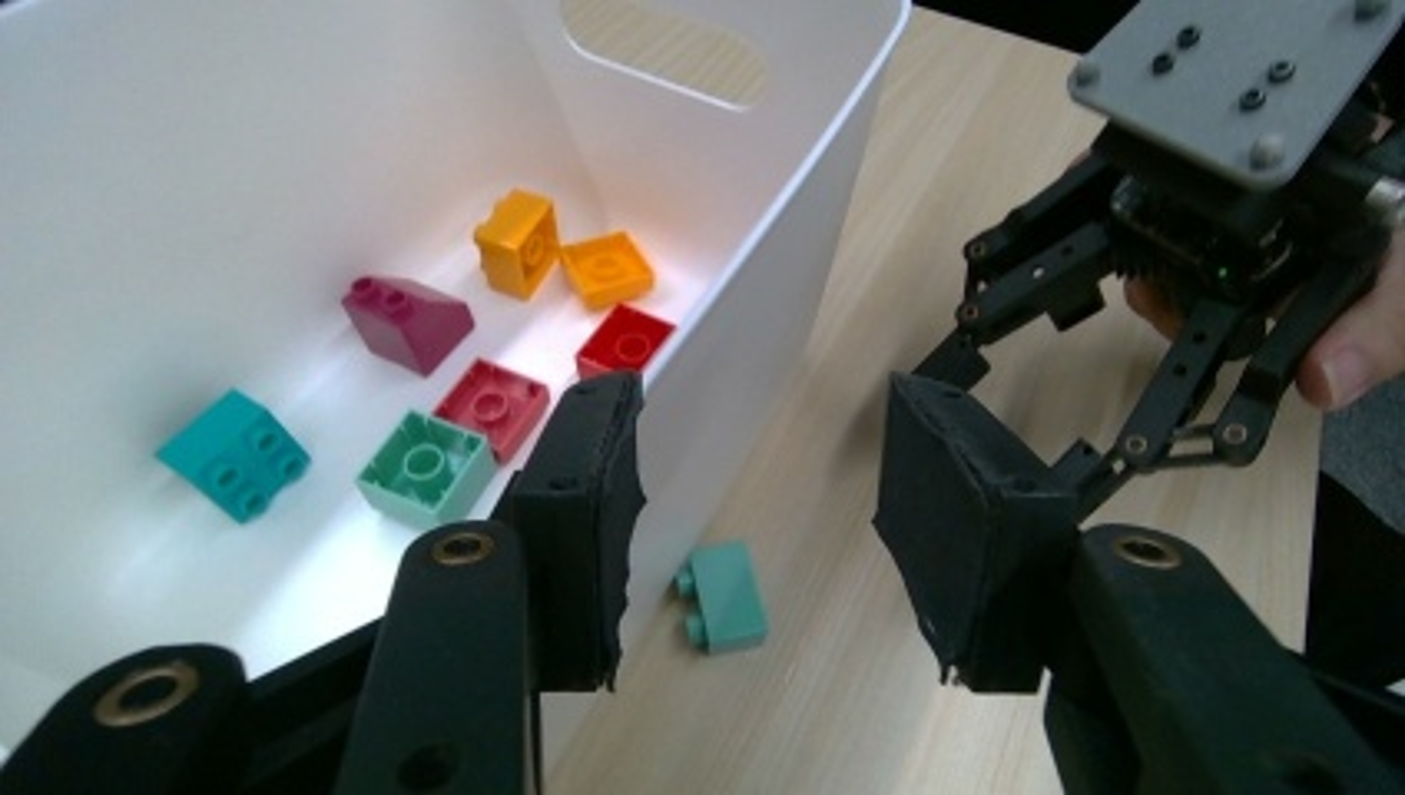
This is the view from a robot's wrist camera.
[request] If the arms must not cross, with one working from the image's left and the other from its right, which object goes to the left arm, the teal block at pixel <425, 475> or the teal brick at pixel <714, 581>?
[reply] the teal block
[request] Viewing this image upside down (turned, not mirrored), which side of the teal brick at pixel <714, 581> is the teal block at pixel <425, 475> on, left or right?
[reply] right
